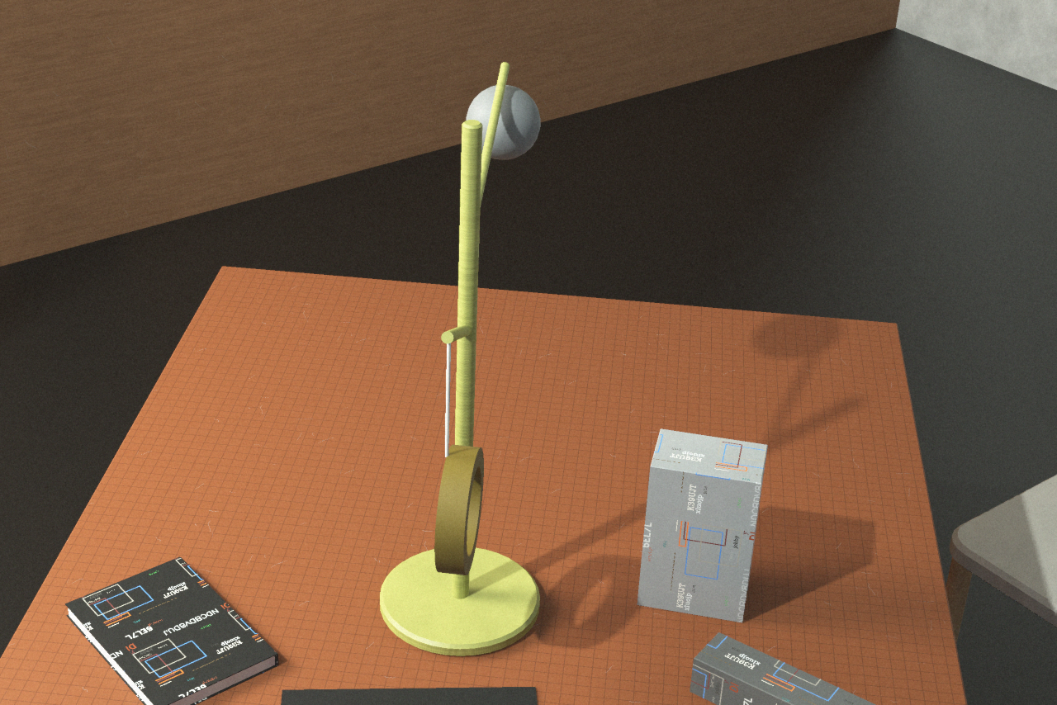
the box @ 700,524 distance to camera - 151 cm.
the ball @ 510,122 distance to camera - 146 cm.
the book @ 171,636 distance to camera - 148 cm.
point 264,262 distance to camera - 360 cm.
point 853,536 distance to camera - 168 cm.
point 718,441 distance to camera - 153 cm.
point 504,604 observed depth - 154 cm.
